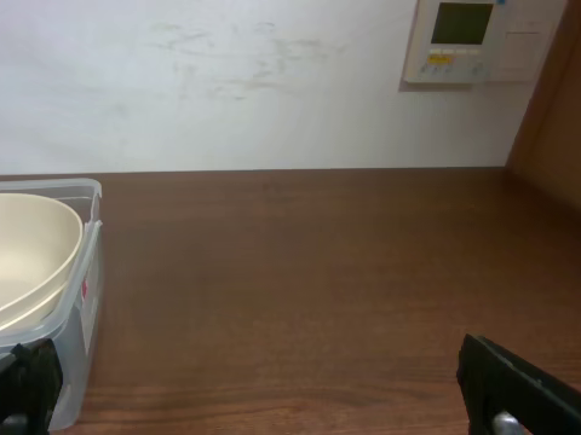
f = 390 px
Input: Estimate how far from the lens point (281,151) is.
[a] 63 cm
[b] 114 cm
Output: [a]
Input: I need the depth offset of point (370,218) relative to point (72,222), please.
[a] 52 cm
[b] 25 cm
Output: [b]
Input: 38 cm — is point (334,388) closer than that to the camera?
[a] Yes
[b] No
Output: [a]
